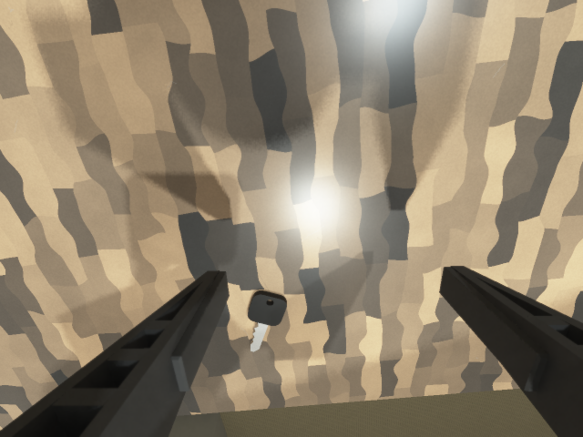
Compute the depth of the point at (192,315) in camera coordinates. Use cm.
6.5 centimetres
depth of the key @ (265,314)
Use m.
0.139 metres
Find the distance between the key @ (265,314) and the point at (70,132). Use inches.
4.9 inches
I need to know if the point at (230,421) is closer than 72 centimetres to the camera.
no
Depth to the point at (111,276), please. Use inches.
5.2 inches
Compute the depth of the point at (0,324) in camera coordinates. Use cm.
14.4 centimetres
